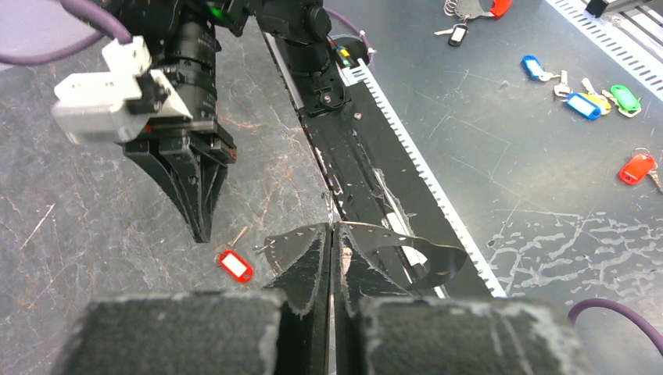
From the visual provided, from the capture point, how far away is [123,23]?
23.6cm

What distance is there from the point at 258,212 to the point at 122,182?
0.214 m

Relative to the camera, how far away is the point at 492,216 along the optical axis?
40.6cm

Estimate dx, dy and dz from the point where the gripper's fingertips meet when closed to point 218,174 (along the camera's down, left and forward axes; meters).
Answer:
(-0.033, 0.117, 0.191)

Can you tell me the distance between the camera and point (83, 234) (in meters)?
0.447

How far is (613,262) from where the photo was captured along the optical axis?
1.207 feet

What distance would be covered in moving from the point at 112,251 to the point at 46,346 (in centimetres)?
11.8

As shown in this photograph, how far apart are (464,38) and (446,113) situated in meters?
0.161

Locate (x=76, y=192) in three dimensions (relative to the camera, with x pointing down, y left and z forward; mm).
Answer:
(6, 373, 479)

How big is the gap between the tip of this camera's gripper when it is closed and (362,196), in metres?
0.288

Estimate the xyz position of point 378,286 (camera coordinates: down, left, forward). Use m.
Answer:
(0.024, -0.010, 0.083)

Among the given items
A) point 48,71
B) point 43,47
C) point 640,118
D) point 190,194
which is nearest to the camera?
point 190,194

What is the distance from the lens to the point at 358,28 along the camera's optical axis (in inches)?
22.85

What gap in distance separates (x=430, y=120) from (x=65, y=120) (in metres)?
0.410

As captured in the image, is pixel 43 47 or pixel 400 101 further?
pixel 43 47

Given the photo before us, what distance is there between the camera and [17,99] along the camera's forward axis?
58.3 centimetres

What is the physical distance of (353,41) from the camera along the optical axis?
0.564 metres

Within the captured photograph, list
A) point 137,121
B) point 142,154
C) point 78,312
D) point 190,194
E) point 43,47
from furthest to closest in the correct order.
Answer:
point 43,47 → point 78,312 → point 190,194 → point 142,154 → point 137,121

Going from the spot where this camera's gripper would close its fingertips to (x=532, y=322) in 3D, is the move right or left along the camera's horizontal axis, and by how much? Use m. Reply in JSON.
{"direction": "right", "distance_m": 0.021}

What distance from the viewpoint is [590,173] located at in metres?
0.418

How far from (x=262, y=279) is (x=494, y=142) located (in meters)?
0.348

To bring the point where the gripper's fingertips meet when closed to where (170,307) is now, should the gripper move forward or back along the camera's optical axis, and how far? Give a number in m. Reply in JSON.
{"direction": "back", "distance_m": 0.116}

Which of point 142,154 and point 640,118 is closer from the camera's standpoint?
point 142,154

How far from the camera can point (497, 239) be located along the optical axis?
0.392m

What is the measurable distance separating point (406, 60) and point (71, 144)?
543 mm

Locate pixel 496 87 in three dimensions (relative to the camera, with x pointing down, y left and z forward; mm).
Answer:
(-148, -234, 494)

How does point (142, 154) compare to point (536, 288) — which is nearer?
point (142, 154)
